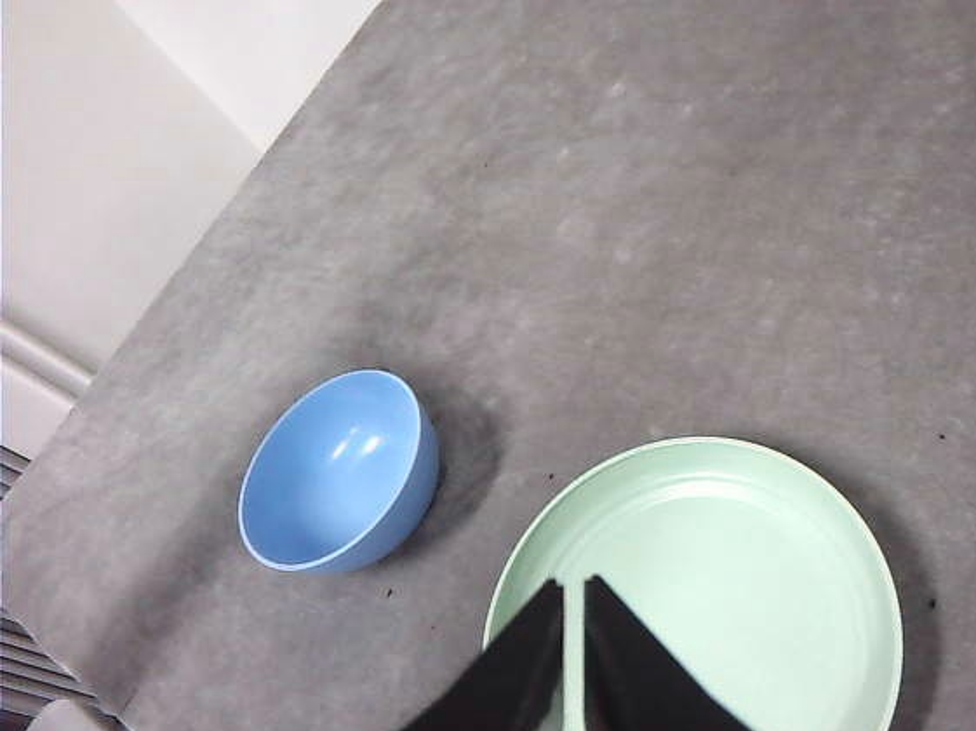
Which is closer to the gripper's fingertips, the bowl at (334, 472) or the plate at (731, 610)? The plate
